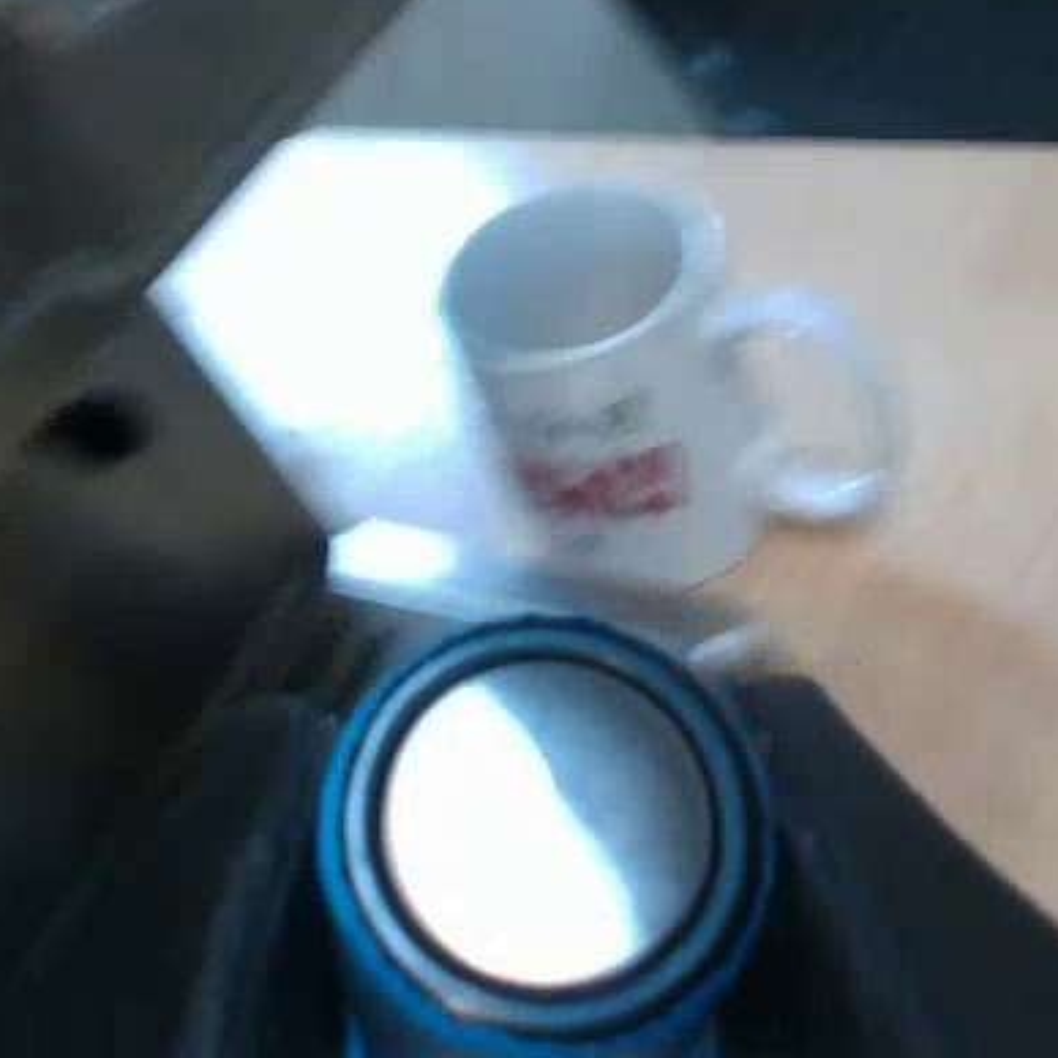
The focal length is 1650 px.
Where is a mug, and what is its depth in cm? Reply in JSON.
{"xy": [606, 424], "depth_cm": 42.7}
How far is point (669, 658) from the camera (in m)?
0.095
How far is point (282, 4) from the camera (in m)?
0.251
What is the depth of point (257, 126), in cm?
24.7
